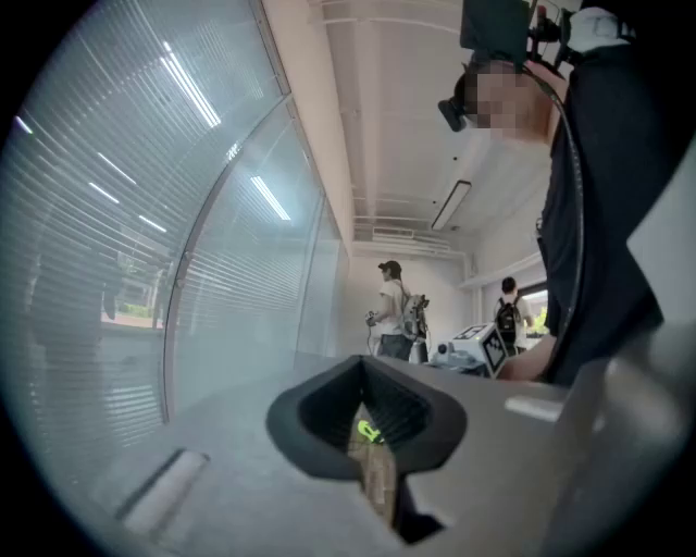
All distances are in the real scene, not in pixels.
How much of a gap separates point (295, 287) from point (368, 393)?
1.457 m

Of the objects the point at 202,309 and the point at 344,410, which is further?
the point at 202,309

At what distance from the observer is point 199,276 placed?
0.541 metres

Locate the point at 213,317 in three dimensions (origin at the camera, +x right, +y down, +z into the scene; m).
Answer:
(-0.624, 0.182, 0.612)

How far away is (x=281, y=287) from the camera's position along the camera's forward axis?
1.221 metres

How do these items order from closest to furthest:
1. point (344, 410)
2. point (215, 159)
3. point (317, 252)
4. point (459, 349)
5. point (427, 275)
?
point (344, 410) < point (459, 349) < point (215, 159) < point (317, 252) < point (427, 275)

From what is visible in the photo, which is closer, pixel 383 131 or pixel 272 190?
pixel 272 190

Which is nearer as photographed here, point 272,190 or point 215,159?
point 215,159

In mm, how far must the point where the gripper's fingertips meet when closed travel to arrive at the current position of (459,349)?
198

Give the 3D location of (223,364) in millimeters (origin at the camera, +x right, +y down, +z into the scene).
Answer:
(-633, 439, 641)

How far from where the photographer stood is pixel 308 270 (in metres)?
1.727

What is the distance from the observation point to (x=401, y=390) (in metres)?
0.067

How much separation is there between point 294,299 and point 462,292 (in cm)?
462.2

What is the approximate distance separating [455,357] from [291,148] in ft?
5.434

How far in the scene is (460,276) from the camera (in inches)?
167.61

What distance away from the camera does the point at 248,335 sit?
0.846 metres

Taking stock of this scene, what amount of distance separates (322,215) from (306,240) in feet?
2.023

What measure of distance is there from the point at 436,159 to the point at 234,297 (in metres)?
3.828

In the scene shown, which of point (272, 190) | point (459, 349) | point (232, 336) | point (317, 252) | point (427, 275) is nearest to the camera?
point (459, 349)

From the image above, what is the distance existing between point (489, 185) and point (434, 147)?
1571 millimetres

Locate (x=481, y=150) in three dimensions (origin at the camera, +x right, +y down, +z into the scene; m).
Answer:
(2.359, -2.289, 2.034)

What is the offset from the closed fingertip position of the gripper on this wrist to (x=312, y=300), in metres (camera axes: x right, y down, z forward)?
(-0.447, 0.221, 1.763)

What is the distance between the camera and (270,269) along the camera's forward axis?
106.9cm

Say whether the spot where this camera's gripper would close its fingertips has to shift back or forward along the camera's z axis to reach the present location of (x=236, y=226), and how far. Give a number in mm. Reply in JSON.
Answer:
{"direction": "forward", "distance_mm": 618}

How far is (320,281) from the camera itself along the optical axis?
2.122 metres

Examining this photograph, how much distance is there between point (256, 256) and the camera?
0.909 meters

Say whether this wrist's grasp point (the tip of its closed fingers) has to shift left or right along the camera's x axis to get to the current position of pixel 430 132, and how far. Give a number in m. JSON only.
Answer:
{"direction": "right", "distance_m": 1.378}
